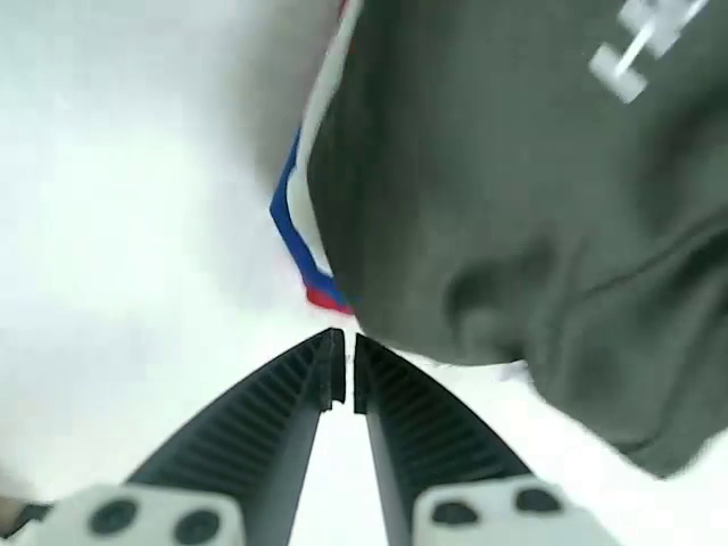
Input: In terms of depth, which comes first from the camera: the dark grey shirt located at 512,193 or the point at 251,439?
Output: The point at 251,439 is in front.
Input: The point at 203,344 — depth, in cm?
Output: Its depth is about 21.0 centimeters.
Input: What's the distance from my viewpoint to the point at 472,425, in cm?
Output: It's 9.6 centimeters away.
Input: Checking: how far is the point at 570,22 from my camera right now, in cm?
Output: Estimated at 10.3 centimeters.
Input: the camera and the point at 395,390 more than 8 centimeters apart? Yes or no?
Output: Yes
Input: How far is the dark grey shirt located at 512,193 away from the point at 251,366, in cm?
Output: My estimate is 14.1 centimeters.
